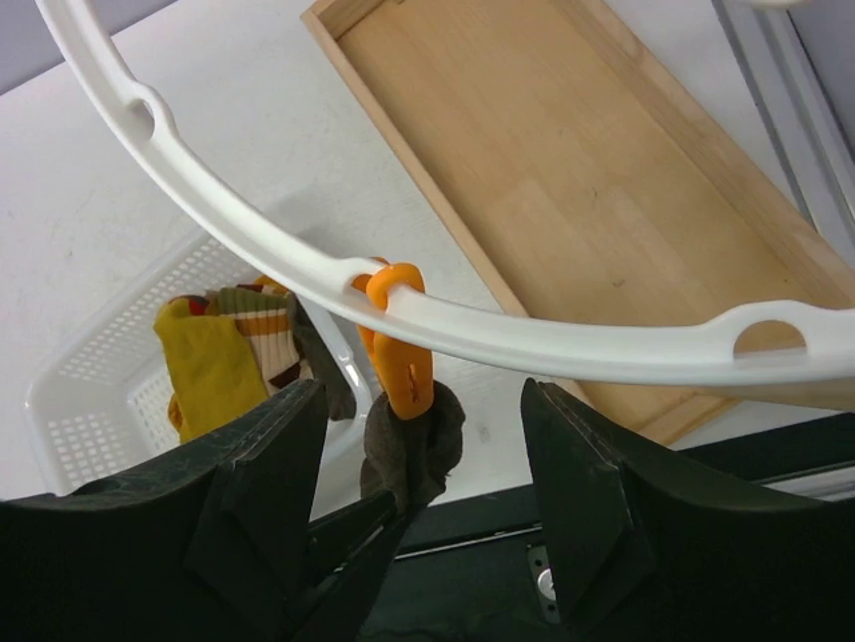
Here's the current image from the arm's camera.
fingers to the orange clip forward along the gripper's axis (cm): 1.1
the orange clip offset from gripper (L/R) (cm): left 0.4
